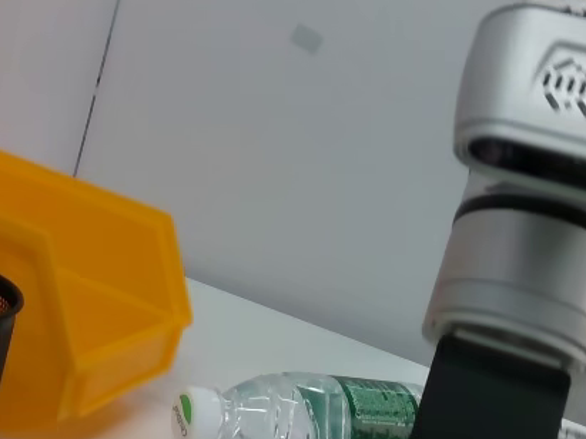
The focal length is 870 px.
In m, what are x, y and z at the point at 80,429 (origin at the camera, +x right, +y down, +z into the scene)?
(-0.123, 0.122, 0.495)

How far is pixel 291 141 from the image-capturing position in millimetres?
870

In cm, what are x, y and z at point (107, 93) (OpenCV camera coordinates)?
(-19.4, -13.2, 90.0)

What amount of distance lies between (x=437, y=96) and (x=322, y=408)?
0.421 m

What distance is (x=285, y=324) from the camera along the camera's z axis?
2.668ft

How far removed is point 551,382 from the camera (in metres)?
0.256

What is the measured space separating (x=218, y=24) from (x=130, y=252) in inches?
15.17

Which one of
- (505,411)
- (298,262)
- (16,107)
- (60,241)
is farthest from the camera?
(298,262)

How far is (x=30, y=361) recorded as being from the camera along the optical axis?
43.5 cm

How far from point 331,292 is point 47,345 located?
47.9 cm

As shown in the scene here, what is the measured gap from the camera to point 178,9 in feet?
2.874

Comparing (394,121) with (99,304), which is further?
(394,121)

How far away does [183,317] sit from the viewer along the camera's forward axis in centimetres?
54.8

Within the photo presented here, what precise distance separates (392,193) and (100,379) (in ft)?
1.513

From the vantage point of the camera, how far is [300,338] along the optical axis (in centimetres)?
78.2

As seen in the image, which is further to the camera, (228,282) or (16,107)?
(228,282)

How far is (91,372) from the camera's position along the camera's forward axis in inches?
17.49

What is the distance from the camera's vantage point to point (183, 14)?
0.876m

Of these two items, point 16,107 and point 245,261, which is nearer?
point 16,107

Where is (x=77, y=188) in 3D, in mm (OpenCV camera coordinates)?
(-142, -20, 565)

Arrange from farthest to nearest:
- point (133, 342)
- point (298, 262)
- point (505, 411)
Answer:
1. point (298, 262)
2. point (133, 342)
3. point (505, 411)

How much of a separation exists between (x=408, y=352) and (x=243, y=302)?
0.175 metres

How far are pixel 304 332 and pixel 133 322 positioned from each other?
0.918 feet
